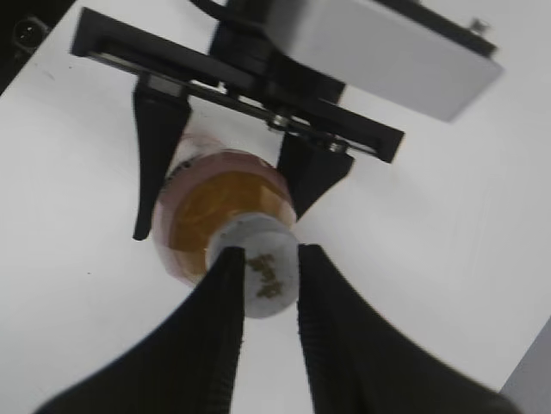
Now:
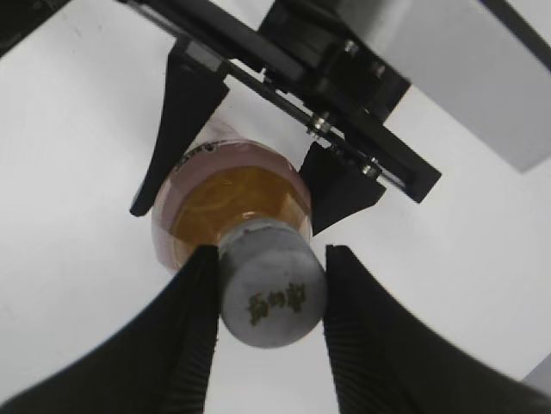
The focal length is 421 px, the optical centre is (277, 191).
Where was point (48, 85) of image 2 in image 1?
[34, 132]
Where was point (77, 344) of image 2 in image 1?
hidden
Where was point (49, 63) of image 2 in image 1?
[31, 111]
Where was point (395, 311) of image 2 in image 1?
on the gripper
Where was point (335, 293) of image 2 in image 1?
on the gripper
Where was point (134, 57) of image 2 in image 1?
[108, 89]
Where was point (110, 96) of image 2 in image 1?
[93, 130]
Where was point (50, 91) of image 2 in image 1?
[37, 137]
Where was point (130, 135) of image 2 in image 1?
[119, 163]
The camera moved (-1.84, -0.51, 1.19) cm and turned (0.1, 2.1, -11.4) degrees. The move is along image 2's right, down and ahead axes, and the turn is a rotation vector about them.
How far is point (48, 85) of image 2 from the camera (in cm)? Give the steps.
Match in image 1: (34, 132)
Lens distortion: small
Without the rotation = (34, 132) rotated by (-0.1, -2.1, 11.4) degrees = (30, 82)
Shift in x = 30 - 48 = -18 px
Pixels from centre = 30 - 277 = -247 px
Depth = (focal length * move right - pixels from centre * move ahead) / shift = (421 * (-1.84) - (-247) * 1.19) / (-18) = (-774.64 - (-293.93)) / (-18) = -480.71 / (-18) = 26.7 cm
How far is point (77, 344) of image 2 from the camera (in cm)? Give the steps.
Match in image 1: hidden, so can't triangulate
Depth ~ 31.0 cm
